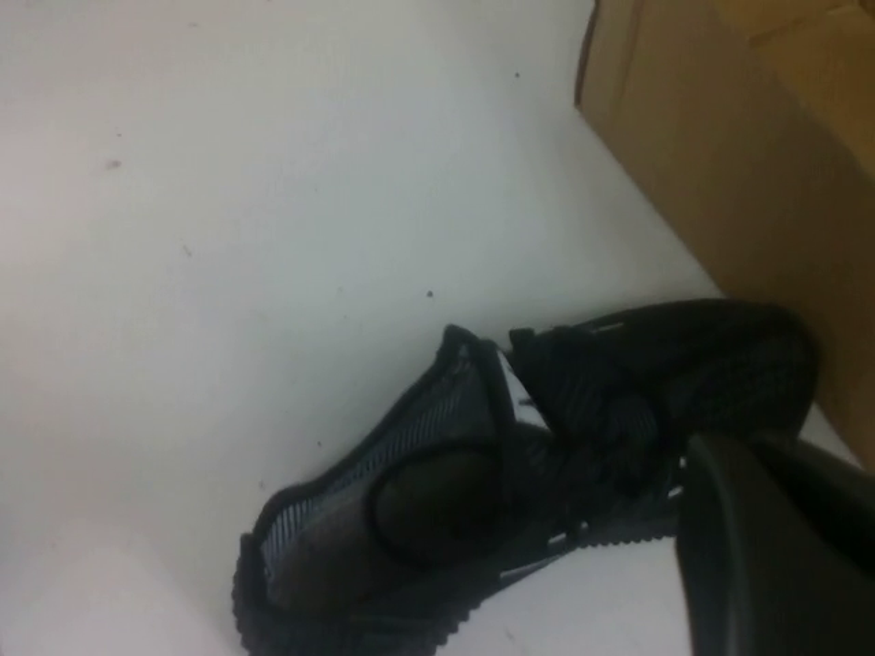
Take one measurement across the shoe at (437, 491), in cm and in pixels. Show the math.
Real span ≈ 26.4 cm
Endpoints: (233, 593), (789, 317)
Span in the image = √((789 - 233)² + (593 - 317)²) = 621 px
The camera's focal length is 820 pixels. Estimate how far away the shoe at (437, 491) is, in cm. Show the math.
Distance = focal length · real span / span in the image = 820 · 26.4 / 621 = 34.9 cm
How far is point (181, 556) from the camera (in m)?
0.36
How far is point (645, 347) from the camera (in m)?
0.35
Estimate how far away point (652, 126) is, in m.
0.40
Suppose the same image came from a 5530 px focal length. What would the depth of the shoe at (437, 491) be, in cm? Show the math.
Distance = focal length · real span / span in the image = 5530 · 26.4 / 621 = 235.1 cm
